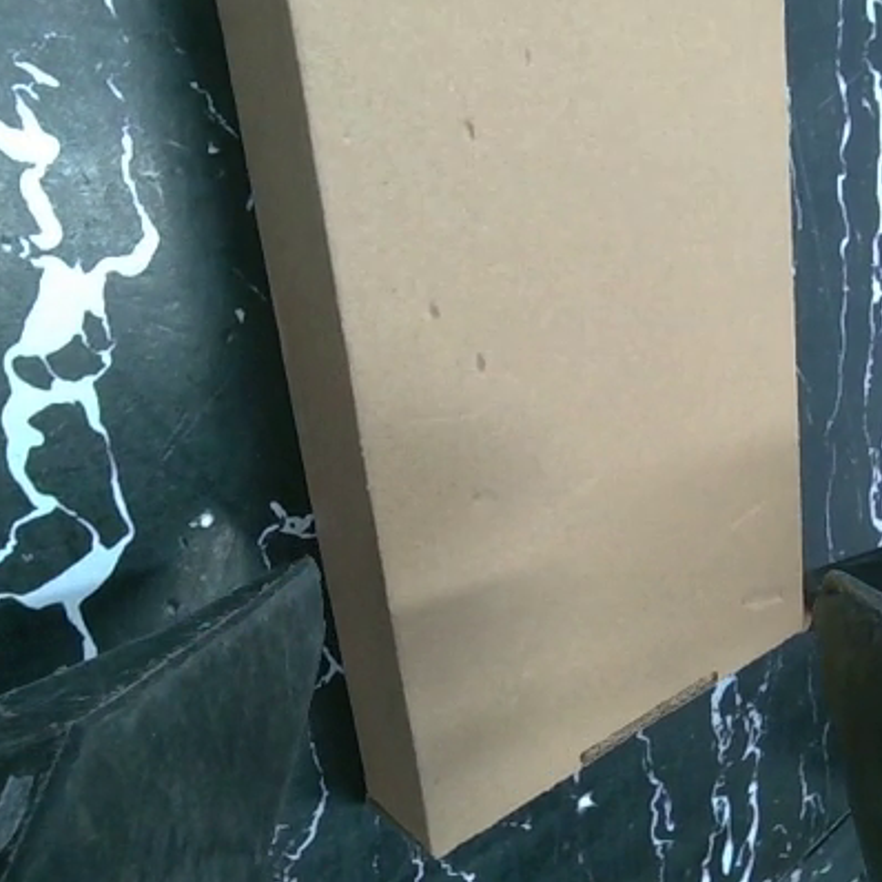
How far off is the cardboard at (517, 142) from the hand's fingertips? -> Approximately 8.5 centimetres
